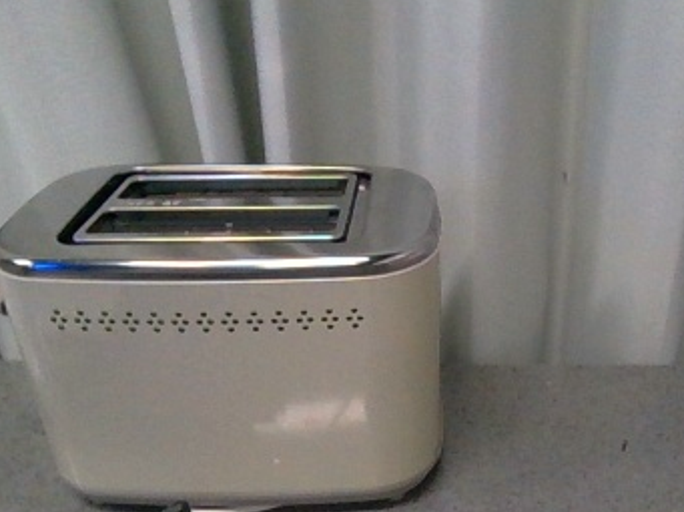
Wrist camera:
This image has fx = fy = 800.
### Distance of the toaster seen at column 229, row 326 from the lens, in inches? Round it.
About 17 inches.

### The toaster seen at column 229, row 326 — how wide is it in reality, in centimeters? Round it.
Just about 24 centimeters.

